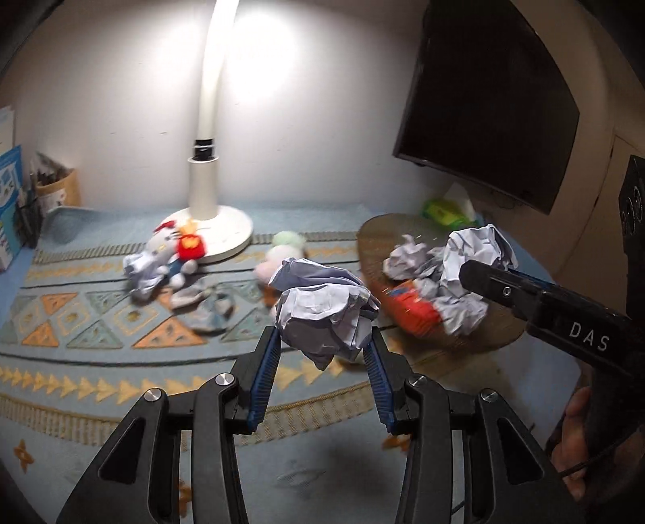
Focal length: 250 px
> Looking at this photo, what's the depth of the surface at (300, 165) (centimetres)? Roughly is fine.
43 centimetres
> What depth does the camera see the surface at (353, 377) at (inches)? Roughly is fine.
9 inches
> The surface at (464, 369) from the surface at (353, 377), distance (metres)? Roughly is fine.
0.15 metres
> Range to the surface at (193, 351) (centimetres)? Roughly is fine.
21 centimetres
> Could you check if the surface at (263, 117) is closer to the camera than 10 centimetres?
nope
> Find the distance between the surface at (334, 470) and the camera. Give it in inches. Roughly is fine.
6 inches
